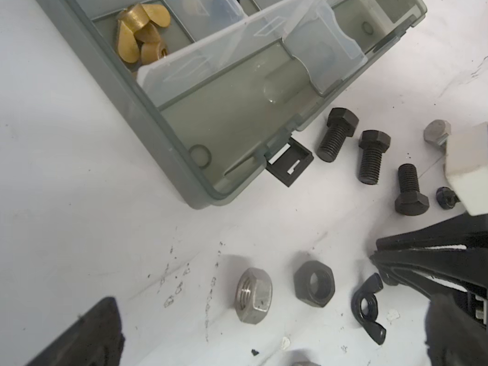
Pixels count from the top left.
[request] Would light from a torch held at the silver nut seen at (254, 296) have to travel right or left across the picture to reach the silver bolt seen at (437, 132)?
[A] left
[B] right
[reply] B
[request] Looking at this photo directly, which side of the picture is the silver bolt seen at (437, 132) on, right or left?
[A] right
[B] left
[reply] A
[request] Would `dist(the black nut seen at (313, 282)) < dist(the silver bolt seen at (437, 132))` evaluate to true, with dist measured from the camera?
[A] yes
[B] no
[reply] A
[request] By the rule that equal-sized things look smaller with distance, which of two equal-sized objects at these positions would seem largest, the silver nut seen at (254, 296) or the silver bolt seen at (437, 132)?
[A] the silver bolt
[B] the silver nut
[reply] B
